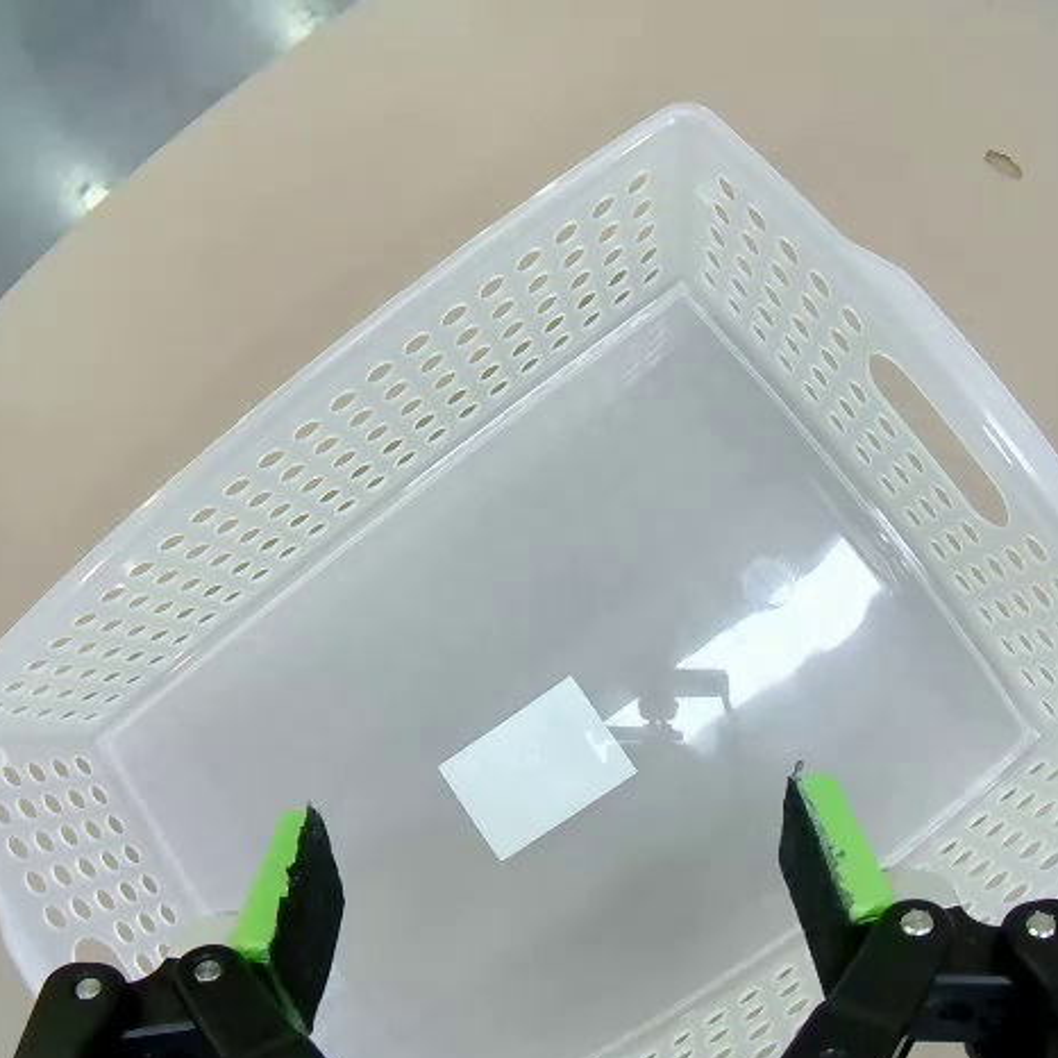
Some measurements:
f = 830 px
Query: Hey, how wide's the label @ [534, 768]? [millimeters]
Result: 36 mm
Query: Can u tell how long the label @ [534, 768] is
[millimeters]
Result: 50 mm
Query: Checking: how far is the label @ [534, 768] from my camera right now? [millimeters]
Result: 241 mm
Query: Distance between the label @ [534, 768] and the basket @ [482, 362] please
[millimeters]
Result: 120 mm
